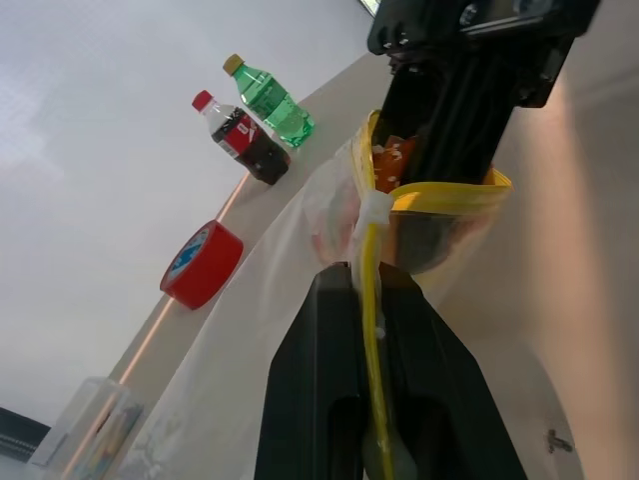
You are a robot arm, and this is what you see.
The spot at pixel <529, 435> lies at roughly 12.4 centimeters from the camera.
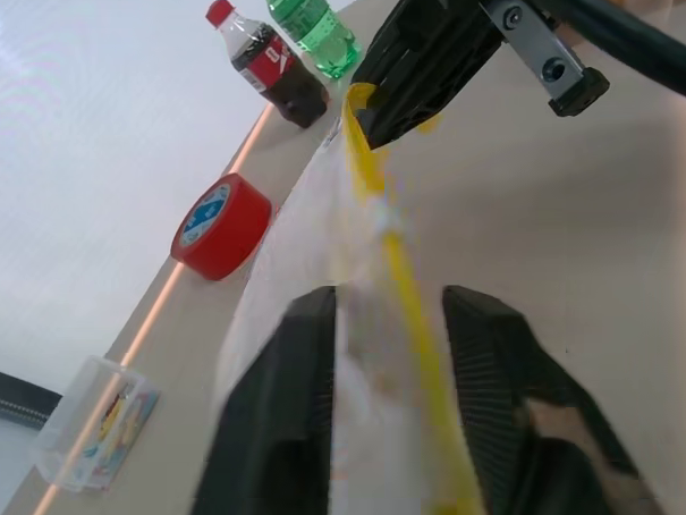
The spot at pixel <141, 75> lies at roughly 70.9 centimeters from the camera.
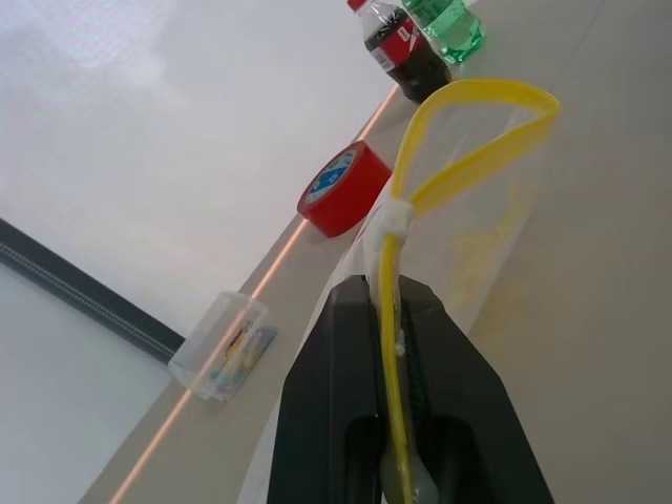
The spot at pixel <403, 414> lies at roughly 6.3 centimeters from the camera.
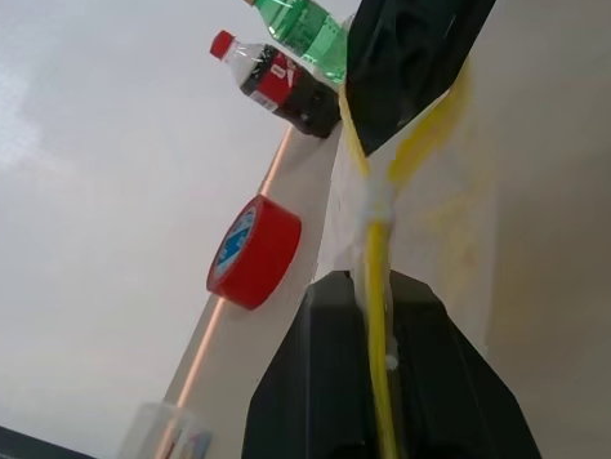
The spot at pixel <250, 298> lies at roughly 47.6 centimeters from the camera.
